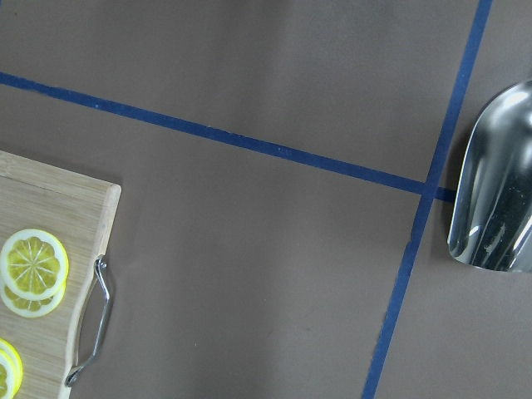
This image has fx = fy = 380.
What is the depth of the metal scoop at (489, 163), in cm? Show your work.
True span: about 12.6 cm
Opposite edges: (489, 103), (489, 268)
Span in the image = 268 - 103 = 165 px
Depth = focal length * true span / span in the image = 380 * 12.6 / 165 = 29.0 cm
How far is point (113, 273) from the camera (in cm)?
33.8
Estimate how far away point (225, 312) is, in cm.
33.1
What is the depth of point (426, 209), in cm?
31.3
